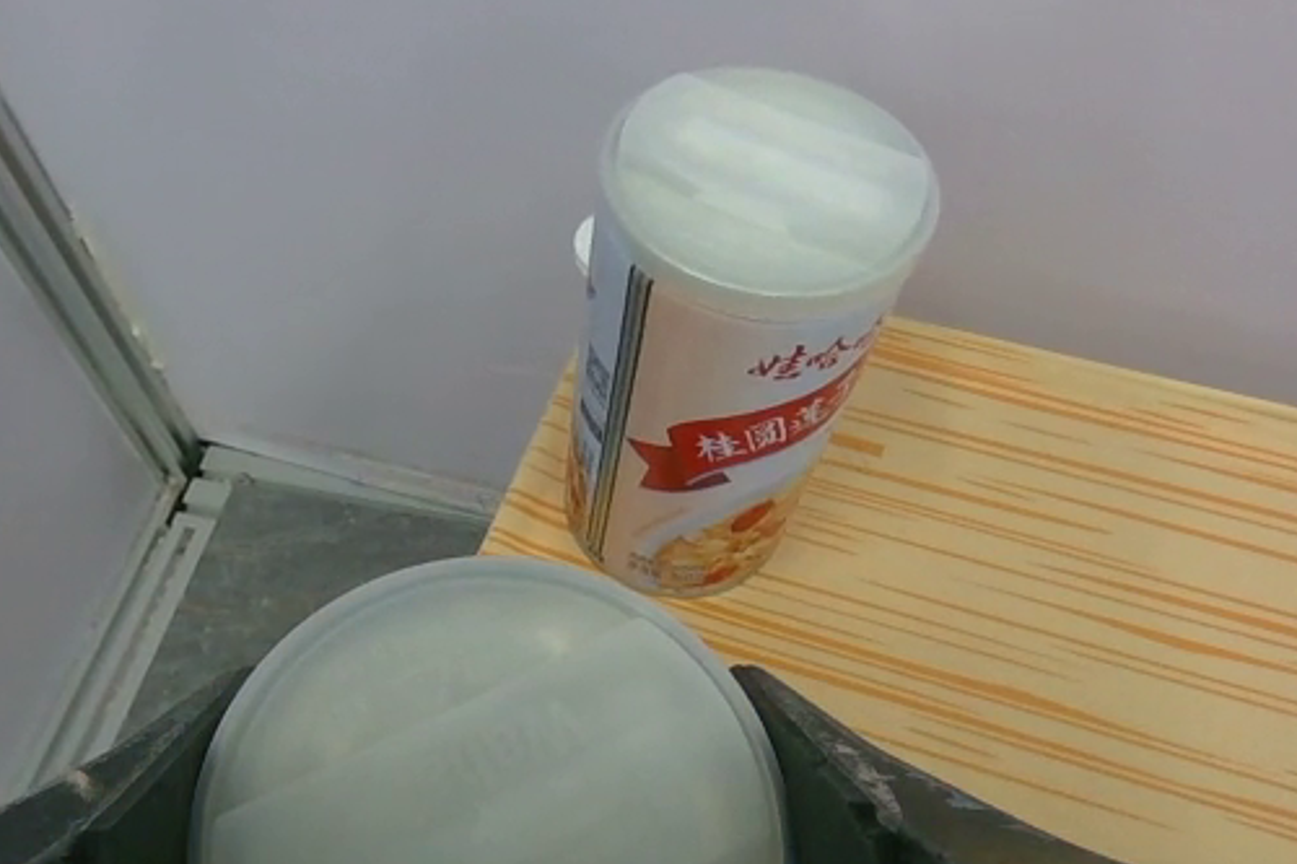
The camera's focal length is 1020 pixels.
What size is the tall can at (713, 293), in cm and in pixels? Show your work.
True size: about 13.3 cm
Edges: (585, 551), (821, 80)
Size in pixels = sqrt((821 - 585)^2 + (551 - 80)^2) = 527 px
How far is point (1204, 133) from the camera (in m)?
0.344
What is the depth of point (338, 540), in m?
0.685
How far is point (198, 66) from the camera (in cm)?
45.2
